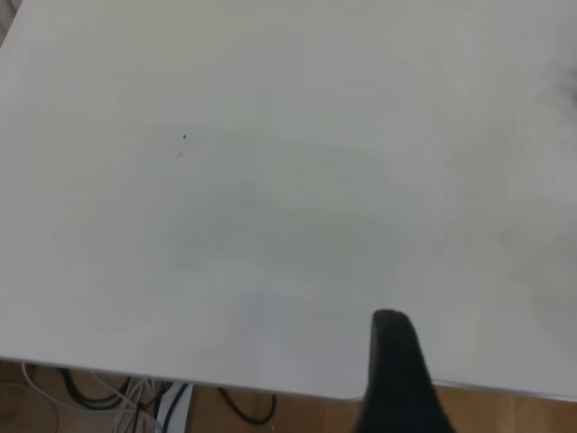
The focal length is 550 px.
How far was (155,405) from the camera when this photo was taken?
4.003 ft

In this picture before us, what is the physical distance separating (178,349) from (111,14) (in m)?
0.388

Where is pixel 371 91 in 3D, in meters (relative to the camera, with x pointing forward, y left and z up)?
(0.589, -0.082, 0.140)

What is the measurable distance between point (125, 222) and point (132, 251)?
31 millimetres

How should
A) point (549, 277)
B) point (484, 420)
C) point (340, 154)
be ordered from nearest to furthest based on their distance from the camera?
point (549, 277)
point (340, 154)
point (484, 420)

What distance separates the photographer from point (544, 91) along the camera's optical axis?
0.595 metres

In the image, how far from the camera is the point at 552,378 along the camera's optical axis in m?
0.471

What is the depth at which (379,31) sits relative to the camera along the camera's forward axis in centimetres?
62.4

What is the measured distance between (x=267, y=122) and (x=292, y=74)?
0.220ft

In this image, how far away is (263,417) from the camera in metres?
1.221

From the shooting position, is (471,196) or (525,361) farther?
(471,196)

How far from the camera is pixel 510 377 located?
47.0cm

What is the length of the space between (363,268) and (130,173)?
0.244 meters

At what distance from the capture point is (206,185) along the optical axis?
0.538 m

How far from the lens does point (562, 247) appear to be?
20.47 inches

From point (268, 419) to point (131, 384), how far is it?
0.315 m

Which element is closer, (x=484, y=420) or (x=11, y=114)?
(x=11, y=114)

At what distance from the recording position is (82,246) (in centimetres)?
50.8

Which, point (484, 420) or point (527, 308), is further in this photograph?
point (484, 420)

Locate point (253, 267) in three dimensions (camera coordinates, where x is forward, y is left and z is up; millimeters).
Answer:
(504, 37, -41)

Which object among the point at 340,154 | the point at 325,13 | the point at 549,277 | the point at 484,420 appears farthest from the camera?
the point at 484,420

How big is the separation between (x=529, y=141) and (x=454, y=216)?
4.78 inches

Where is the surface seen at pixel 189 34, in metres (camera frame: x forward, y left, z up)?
(0.615, 0.116, 0.209)
